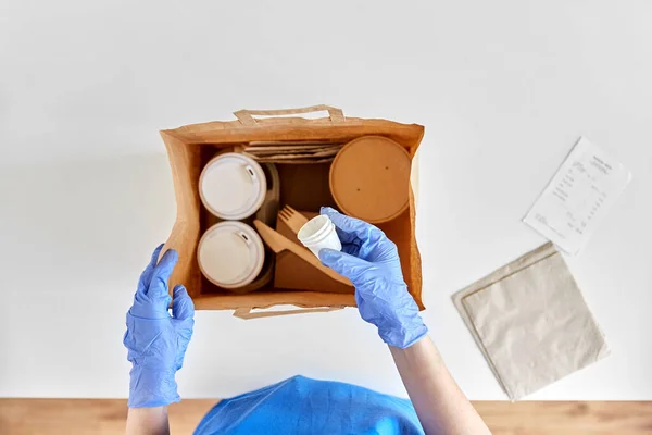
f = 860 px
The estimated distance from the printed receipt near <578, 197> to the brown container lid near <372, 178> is 28.6 cm.
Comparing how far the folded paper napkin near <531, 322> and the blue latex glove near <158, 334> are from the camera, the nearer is the blue latex glove.
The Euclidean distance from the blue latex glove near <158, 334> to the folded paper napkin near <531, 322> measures 50.2 cm.
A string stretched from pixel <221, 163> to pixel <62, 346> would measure 34.5 cm.
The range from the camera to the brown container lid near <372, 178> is 111.5 cm.
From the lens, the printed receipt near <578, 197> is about 116.1 cm away.
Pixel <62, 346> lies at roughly 119.3 cm from the camera.
